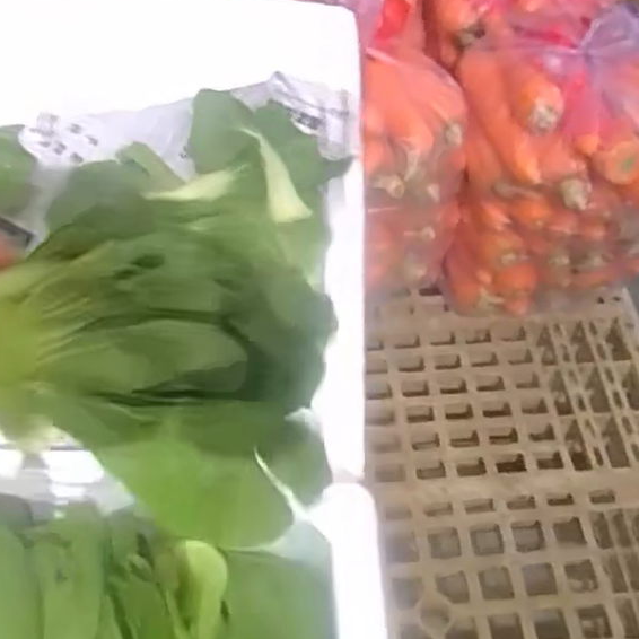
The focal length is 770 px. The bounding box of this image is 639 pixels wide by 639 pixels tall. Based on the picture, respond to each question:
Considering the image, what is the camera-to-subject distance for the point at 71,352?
13.63 inches

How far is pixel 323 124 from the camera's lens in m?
0.685

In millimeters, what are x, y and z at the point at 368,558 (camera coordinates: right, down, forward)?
(32, 157, 506)

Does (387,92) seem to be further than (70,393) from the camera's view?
Yes

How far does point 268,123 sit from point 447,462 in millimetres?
437

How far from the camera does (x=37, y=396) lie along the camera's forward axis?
34.4 centimetres

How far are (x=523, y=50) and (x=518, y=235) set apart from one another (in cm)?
20.0

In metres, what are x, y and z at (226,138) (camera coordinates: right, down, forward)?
(-0.076, -0.148, 0.631)

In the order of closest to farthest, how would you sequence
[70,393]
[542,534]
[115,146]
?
[70,393] → [115,146] → [542,534]

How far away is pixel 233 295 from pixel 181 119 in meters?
0.350

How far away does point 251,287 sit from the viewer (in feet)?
1.116

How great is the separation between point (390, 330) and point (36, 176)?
48.3cm

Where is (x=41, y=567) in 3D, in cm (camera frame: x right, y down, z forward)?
(-15.9, 14.2, 44.2)

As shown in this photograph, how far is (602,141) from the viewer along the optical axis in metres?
0.758

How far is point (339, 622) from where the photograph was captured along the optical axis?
479 millimetres

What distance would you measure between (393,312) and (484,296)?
0.386ft

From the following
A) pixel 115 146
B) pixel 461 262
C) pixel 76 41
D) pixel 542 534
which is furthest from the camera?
pixel 461 262

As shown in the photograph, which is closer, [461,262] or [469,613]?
[469,613]

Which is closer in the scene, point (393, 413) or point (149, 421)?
point (149, 421)

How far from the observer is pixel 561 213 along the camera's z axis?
0.816 meters

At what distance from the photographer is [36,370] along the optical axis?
34.2 cm

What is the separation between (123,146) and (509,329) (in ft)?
1.809

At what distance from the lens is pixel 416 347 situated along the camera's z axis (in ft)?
3.178
